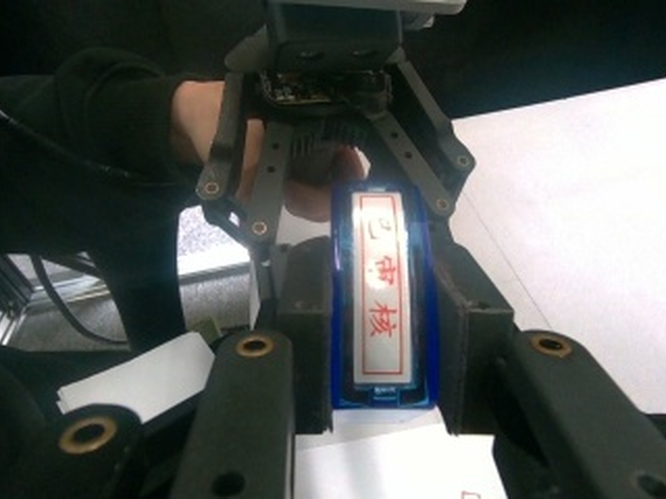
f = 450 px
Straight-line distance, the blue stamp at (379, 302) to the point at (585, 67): 126.3 cm.
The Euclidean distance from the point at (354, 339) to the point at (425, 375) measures 1.5 cm.
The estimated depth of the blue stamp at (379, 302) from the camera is 8.4 cm.
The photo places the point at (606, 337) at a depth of 28.6 cm.
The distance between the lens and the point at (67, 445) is 5.4 cm.
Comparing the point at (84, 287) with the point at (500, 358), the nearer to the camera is the point at (500, 358).
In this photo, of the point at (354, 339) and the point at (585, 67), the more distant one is the point at (585, 67).
